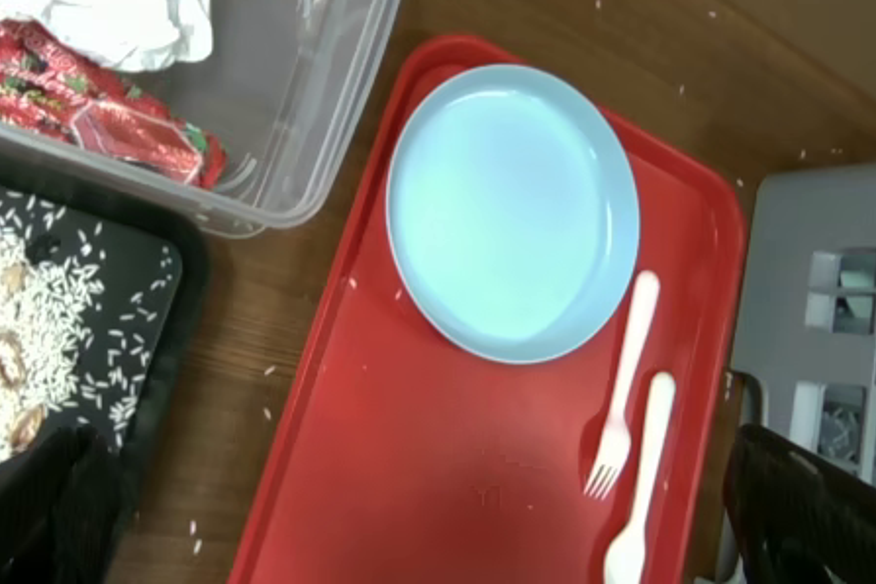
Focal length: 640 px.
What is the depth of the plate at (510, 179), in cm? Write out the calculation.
Physical size ≈ 18.4 cm
Opposite edges: (512, 65), (512, 361)
Size in pixels = 361 - 65 = 296 px
Distance from the camera = focal length * physical size / size in pixels = 640 * 18.4 / 296 = 39.8 cm
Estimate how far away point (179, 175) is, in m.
0.317
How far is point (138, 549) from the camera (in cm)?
30.9
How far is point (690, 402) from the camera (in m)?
0.455
